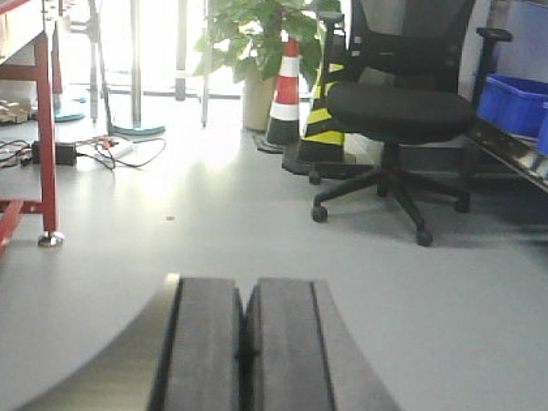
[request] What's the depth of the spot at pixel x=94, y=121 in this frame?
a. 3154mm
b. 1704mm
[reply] a.
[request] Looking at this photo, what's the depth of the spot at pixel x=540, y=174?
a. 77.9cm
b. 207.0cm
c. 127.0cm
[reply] b.
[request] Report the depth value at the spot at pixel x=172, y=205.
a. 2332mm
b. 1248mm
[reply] a.
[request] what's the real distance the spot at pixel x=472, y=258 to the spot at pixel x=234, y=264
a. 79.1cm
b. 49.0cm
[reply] a.
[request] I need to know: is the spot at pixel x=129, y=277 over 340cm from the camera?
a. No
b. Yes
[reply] a.
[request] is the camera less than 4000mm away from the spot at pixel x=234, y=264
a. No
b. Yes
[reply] b.
